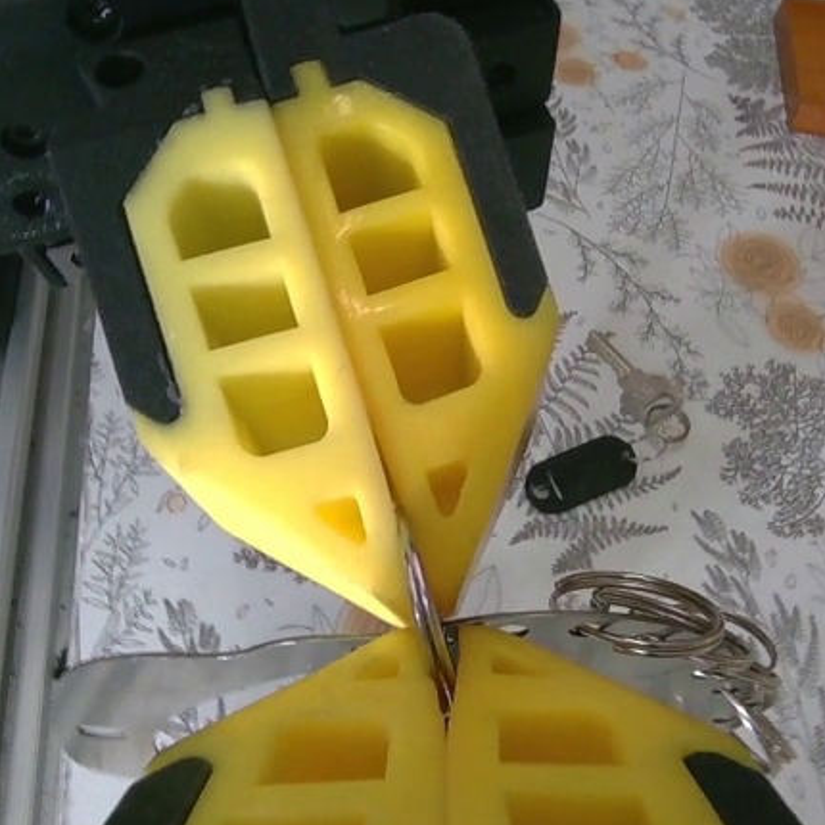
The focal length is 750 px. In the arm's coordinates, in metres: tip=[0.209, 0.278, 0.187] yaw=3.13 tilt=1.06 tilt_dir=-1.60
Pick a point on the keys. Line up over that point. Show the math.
Keys: pixel (586, 471)
Spot straight below the gripper: (418, 818)
Offset right in the picture ≈ 0.067 m
Offset up in the picture ≈ 0.120 m
Picture right, in the arm's axes = (cos(yaw), sin(yaw)) = (cos(3.13), sin(3.13)) = (-1.000, 0.012)
Picture up, in the arm's axes = (-sin(yaw), cos(yaw)) = (-0.012, -1.000)
Move = offset right * picture right + offset up * picture up = 0.067 * (-1.000, 0.012) + 0.120 * (-0.012, -1.000) = (-0.068, -0.119) m
New position = tip + move = (0.209, 0.278) + (-0.068, -0.119) = (0.141, 0.159) m
Length of the move = sqrt((-0.068)^2 + (-0.119)^2) = 0.137 m
Lined up already (within 0.02 m)? 0.137 >= 0.02, so no
